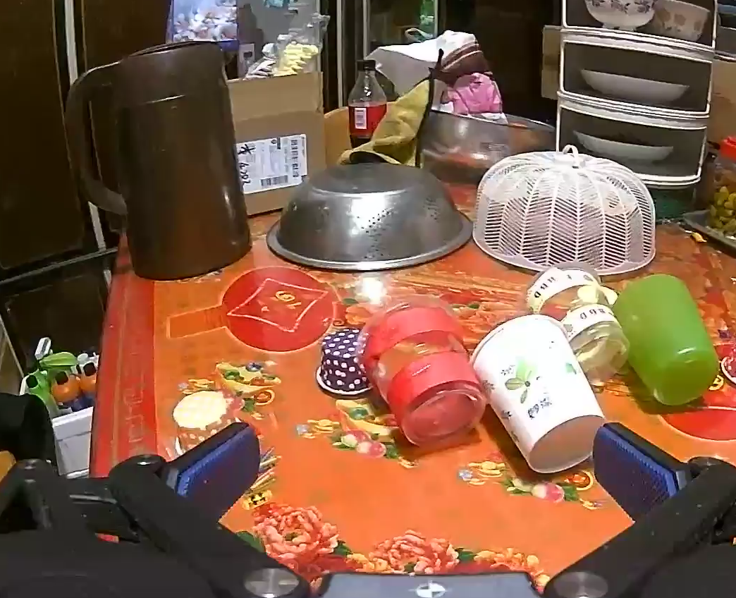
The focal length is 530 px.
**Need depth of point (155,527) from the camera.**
About 7.1 cm

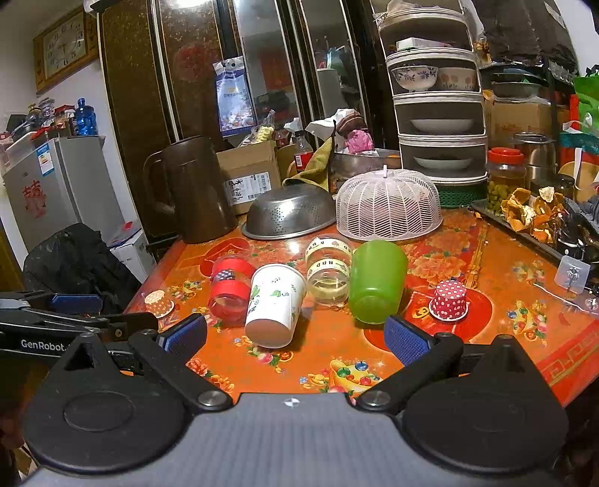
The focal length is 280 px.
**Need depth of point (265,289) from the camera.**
About 30.6 cm

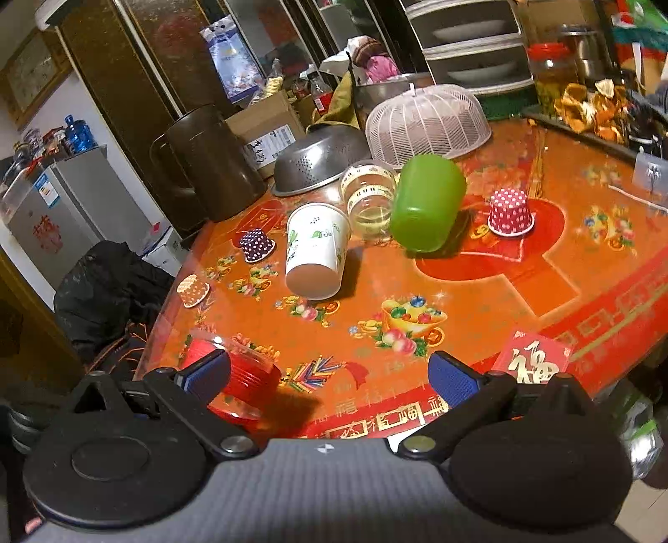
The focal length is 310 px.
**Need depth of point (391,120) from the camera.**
About 43.0 cm

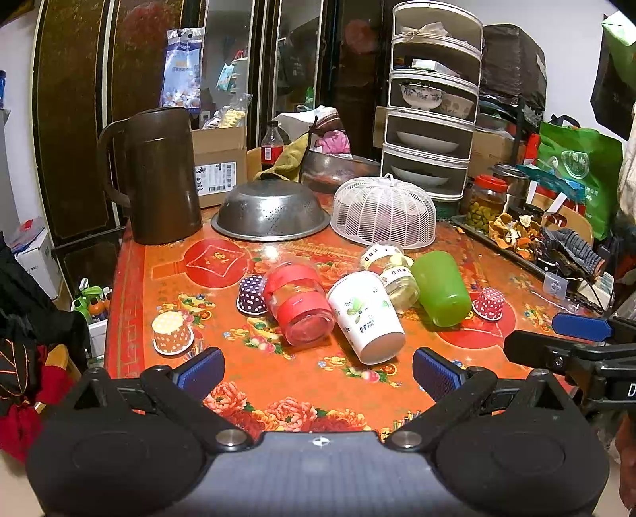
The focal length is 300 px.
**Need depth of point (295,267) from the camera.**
About 31.9 cm

